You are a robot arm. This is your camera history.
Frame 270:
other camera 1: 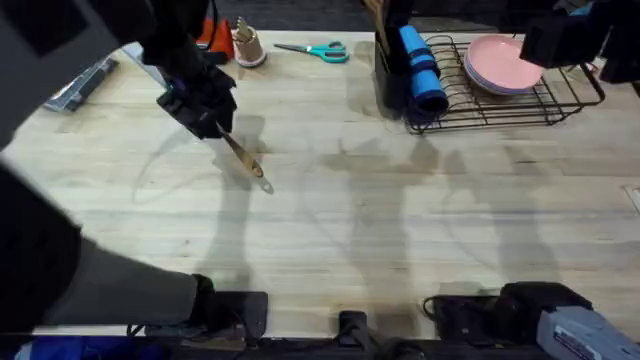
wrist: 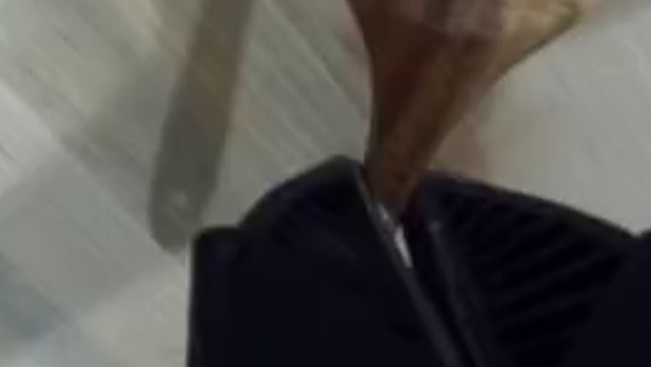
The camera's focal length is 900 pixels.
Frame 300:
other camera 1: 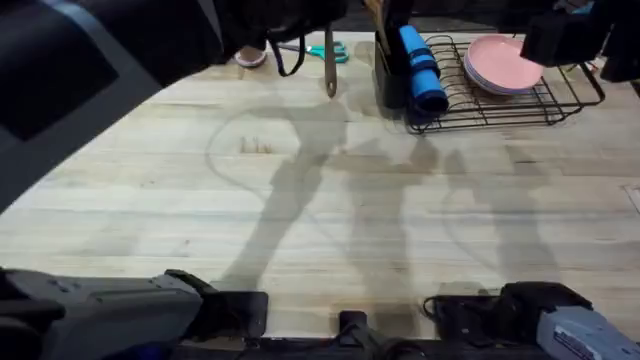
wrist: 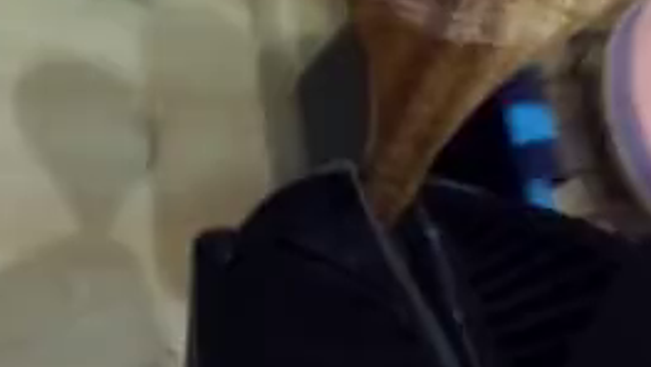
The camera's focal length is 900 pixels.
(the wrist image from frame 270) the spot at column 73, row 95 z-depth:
276mm.
